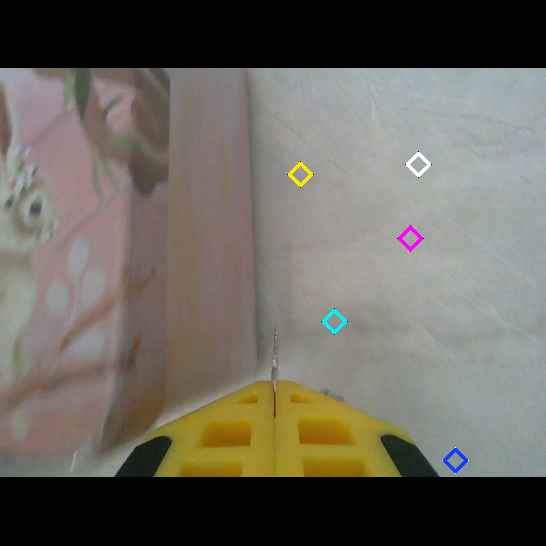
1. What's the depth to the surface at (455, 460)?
Approx. 134 mm
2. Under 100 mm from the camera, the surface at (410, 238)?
Nope
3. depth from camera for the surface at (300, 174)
Approx. 167 mm
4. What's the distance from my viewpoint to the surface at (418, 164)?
Approx. 154 mm
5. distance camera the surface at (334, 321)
Approx. 154 mm
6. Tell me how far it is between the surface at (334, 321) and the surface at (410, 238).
Approx. 51 mm
